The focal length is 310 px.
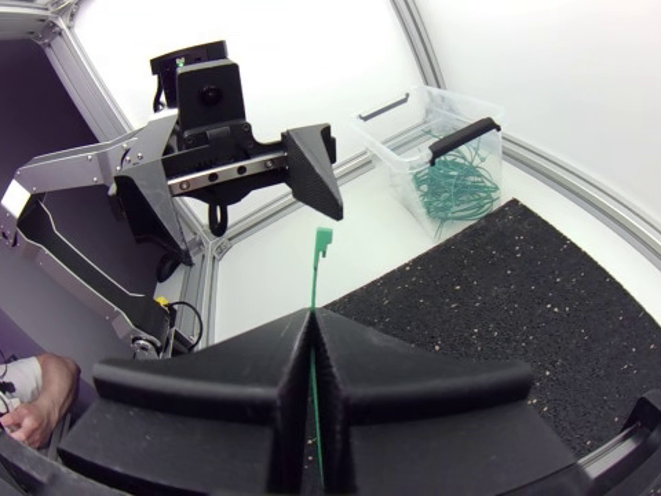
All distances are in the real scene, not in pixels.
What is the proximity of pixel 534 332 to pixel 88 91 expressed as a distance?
90.8 centimetres

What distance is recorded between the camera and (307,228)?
0.690 metres

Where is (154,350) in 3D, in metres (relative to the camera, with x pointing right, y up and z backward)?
(-0.256, -0.155, -0.393)

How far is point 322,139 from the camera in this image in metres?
0.210

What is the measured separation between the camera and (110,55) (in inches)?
18.61

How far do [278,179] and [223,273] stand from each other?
541 mm

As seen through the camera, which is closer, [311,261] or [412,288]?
[412,288]

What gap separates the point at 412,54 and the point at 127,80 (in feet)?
2.235

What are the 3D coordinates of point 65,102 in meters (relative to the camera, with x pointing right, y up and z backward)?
(-1.287, 0.693, -0.986)

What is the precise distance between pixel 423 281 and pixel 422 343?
10.0 cm

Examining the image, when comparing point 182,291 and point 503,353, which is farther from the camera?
point 182,291

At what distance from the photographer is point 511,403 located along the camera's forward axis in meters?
0.038

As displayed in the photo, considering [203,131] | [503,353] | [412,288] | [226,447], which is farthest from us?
[412,288]

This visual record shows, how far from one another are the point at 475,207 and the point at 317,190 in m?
0.380

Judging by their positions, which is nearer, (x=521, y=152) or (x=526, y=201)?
(x=526, y=201)

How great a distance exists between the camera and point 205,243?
2.450 feet

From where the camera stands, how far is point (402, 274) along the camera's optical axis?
1.504ft

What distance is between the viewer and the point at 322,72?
0.631 metres

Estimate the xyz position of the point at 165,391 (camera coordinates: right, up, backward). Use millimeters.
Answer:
(-22, -20, -36)

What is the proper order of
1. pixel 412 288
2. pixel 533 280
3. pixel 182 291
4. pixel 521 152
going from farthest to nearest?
pixel 182 291 → pixel 521 152 → pixel 412 288 → pixel 533 280

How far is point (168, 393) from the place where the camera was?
1.40 inches

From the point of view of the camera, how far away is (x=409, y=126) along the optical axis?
75.5cm

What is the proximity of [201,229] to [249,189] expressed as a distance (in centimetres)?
58.9
